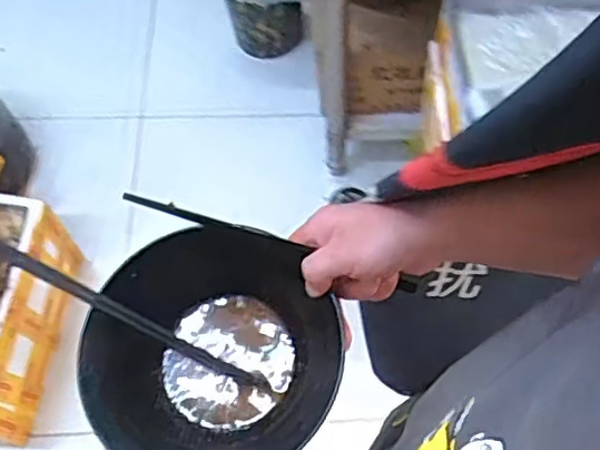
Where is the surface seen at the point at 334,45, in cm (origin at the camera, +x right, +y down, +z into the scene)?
(7.1, -34.3, 129.2)

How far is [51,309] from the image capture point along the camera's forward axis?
4.611 ft

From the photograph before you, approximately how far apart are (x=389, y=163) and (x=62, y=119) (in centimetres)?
80.3

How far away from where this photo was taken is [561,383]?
277 millimetres

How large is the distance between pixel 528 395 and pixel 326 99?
1.186 meters

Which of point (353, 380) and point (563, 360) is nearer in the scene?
point (563, 360)

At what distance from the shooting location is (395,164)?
1.656 metres

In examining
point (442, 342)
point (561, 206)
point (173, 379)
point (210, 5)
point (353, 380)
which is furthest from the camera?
point (210, 5)

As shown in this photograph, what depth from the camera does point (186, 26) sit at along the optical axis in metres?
1.830

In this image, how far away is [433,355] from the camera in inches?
29.38

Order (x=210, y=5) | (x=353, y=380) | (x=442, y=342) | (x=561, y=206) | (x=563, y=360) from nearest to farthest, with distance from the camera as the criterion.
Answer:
(x=563, y=360)
(x=561, y=206)
(x=442, y=342)
(x=353, y=380)
(x=210, y=5)

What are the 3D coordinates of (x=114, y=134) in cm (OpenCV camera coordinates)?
(-45.2, -22.3, 174.2)

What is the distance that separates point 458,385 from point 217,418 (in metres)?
0.195

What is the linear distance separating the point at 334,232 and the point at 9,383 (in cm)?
102.7

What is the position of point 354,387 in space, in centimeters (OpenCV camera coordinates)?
(11.6, 33.6, 136.7)

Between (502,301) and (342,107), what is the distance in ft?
2.710

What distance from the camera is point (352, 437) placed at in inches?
52.32

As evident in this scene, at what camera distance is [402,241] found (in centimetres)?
46.4

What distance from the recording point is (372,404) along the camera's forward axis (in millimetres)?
1356

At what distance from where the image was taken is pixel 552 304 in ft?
1.140

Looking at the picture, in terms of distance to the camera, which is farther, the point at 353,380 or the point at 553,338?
the point at 353,380

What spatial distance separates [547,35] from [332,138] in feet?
2.045

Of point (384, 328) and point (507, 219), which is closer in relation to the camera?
point (507, 219)
